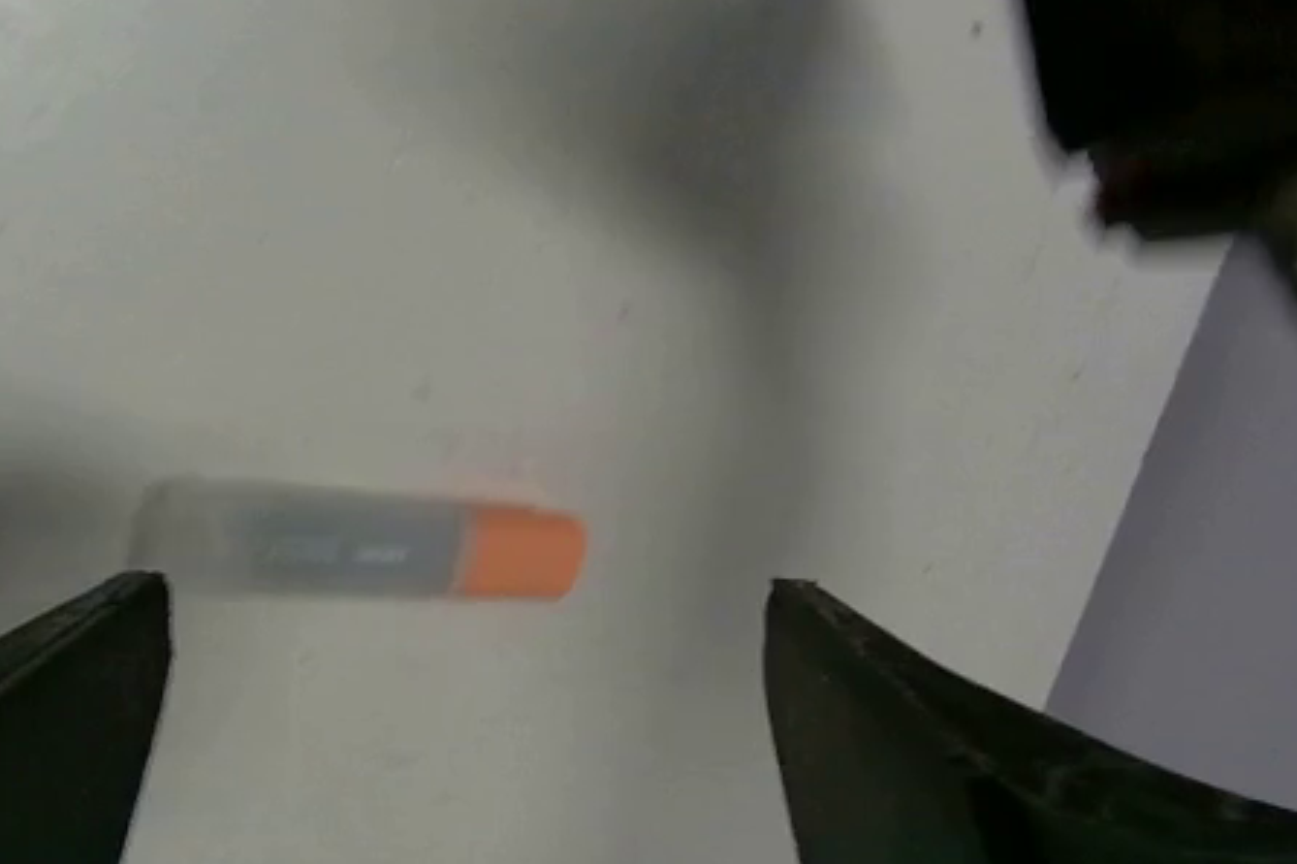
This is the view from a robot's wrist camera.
**Question:** What would you say the width of the marker is (metres)?
**Answer:** 0.024 m.

